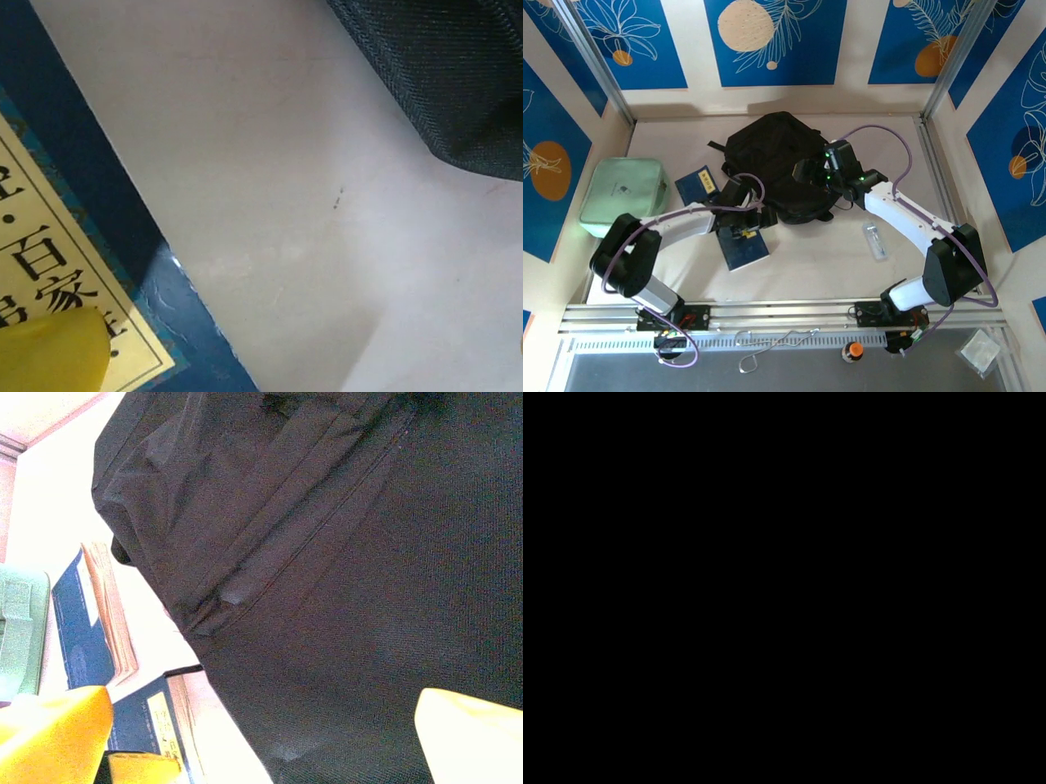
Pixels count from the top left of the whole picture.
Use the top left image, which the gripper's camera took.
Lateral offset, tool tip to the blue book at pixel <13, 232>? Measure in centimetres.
left by 6.4 cm
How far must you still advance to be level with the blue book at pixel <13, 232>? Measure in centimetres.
around 0.8 cm
